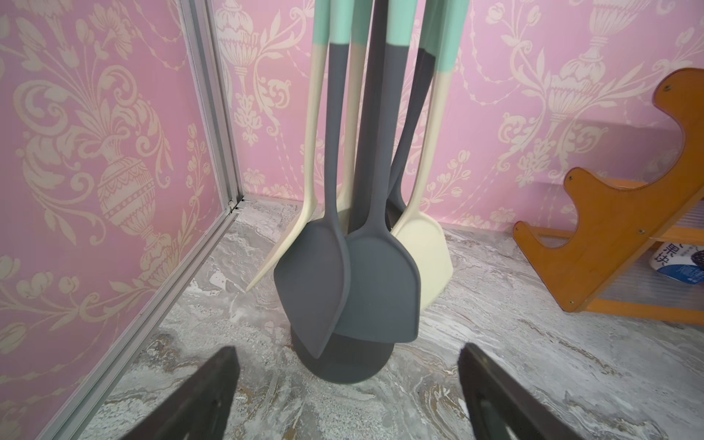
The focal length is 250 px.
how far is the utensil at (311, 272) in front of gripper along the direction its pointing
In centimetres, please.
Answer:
10.8
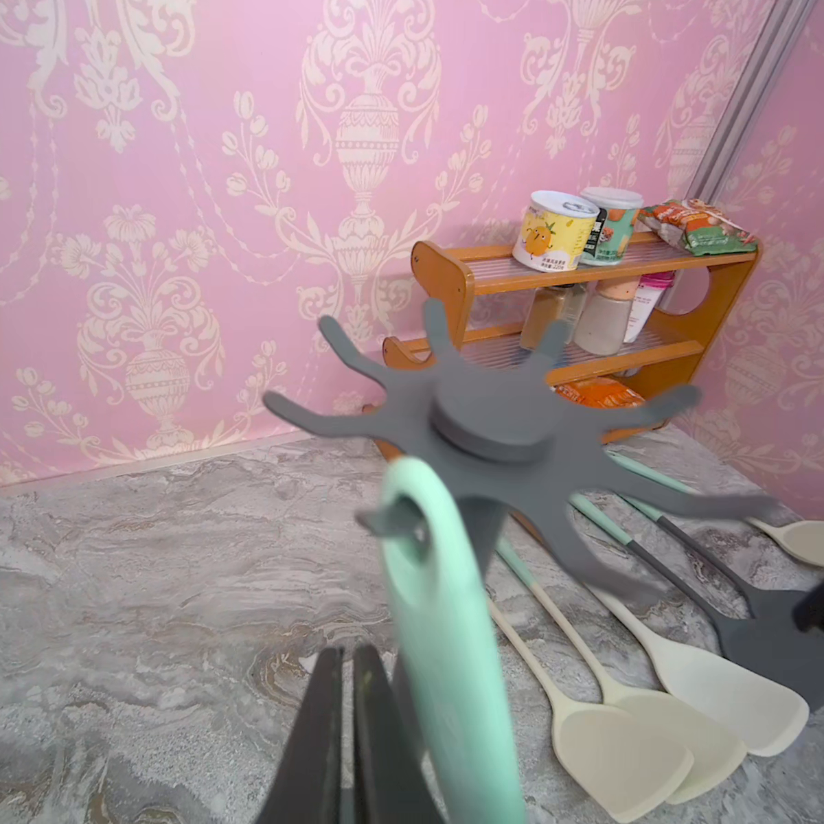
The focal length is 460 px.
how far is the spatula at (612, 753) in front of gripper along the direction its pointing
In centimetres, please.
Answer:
15.8
